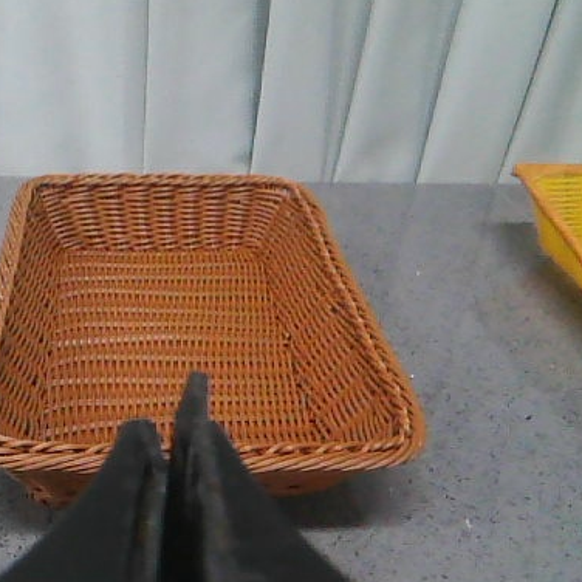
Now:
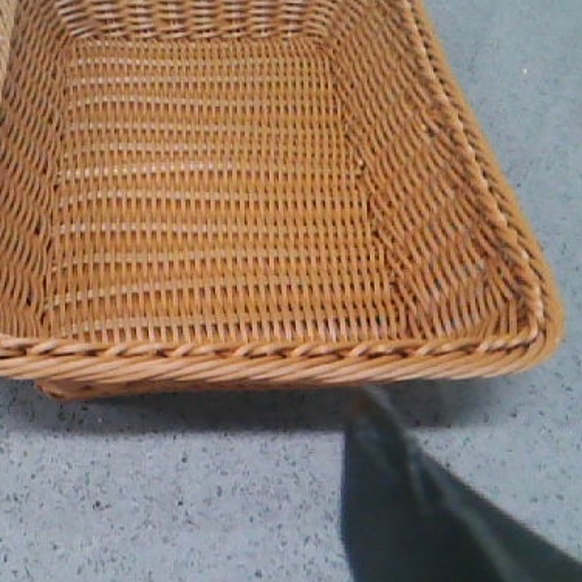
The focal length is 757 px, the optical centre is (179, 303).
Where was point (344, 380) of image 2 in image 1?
[263, 470]
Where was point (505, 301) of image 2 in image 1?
[386, 421]
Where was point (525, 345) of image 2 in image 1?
[396, 447]
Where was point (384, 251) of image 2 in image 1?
[305, 397]
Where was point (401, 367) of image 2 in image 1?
[304, 461]
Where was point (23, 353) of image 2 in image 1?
[26, 451]
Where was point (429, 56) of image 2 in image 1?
[332, 258]
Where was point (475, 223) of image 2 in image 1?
[366, 370]
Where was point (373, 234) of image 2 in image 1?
[297, 385]
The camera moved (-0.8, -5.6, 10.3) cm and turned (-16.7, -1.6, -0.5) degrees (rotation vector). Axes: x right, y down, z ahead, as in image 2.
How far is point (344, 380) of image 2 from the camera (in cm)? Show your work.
In image 1: (263, 470)
Lens distortion: small
Without the rotation = (263, 470) rotated by (16.7, 1.6, 0.5) degrees = (282, 248)
Parallax in y = 248 - 380 = -132 px
Pixels from centre = 248 - 303 = -55 px
Depth = (focal length · move down - pixels from centre · move ahead) / parallax = (757 · (-5.6) - (-55) · 10.3) / (-132) = (-4239.2 - (-566.5)) / (-132) = -3672.7 / (-132) = 27.8 cm
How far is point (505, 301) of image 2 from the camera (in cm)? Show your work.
In image 1: (386, 421)
Lens distortion: small
Without the rotation = (386, 421) rotated by (16.7, 1.6, 0.5) degrees = (408, 201)
Parallax in y = 201 - 301 = -100 px
Pixels from centre = 201 - 303 = -102 px
Depth = (focal length · move down - pixels from centre · move ahead) / parallax = (757 · (-5.6) - (-102) · 10.3) / (-100) = (-4239.2 - (-1050.6)) / (-100) = -3188.6 / (-100) = 31.9 cm
